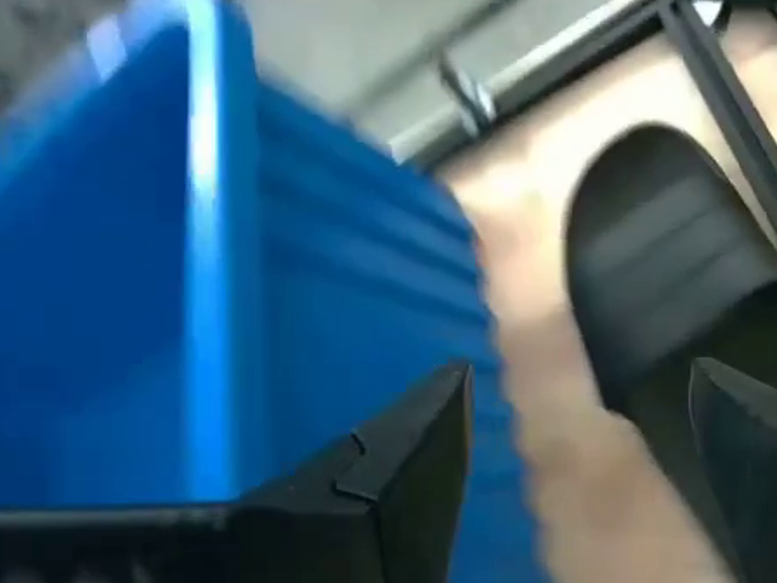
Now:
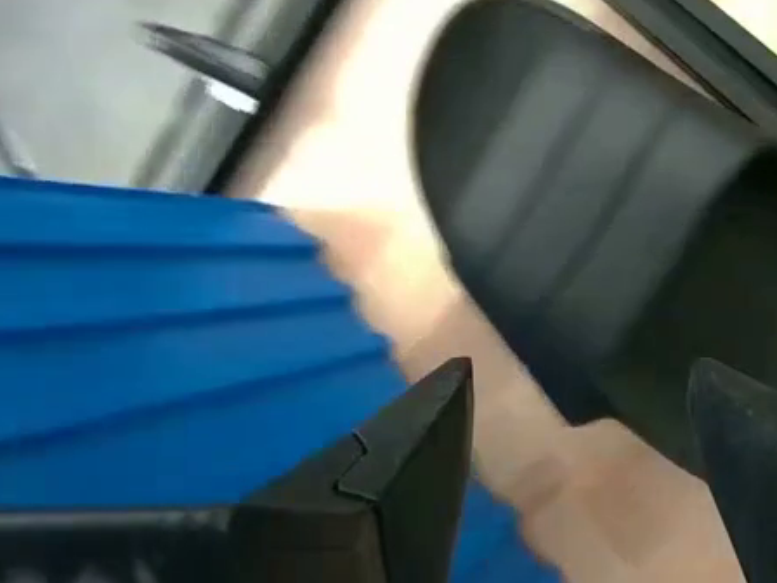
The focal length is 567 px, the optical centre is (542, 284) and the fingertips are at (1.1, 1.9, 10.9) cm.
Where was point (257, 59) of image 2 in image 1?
[491, 105]
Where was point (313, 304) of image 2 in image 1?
[453, 275]
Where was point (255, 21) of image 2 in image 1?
[500, 81]
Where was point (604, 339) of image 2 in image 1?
[645, 362]
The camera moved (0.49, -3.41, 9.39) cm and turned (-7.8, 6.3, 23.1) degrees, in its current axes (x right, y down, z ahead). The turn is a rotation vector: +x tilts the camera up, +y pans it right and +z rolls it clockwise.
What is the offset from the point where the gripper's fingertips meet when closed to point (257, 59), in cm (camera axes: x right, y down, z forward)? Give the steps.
Same point in image 1: (491, 105)
Lens distortion: small
Without the rotation = (491, 105) rotated by (7.8, -6.3, -23.1) degrees = (337, 63)
Disparity in x = 337 - 257 = 80 px
Pixels from centre = 337 - 542 = -205 px
Depth = (focal length * move right - pixels from centre * move ahead) / disparity = (567 * 0.49 - (-205) * 9.39) / 80 = (277.83 - (-1924.95)) / 80 = 2202.78 / 80 = 27.5 cm
Right of the camera: about -14.0 cm
Down from the camera: about -11.0 cm
Offset = (right, down, depth) - fingertips = (-14.0, -11.0, 27.5) - (1.1, 1.9, 10.9) = (-15.1, -12.9, 16.6) cm
Between the fingers? no
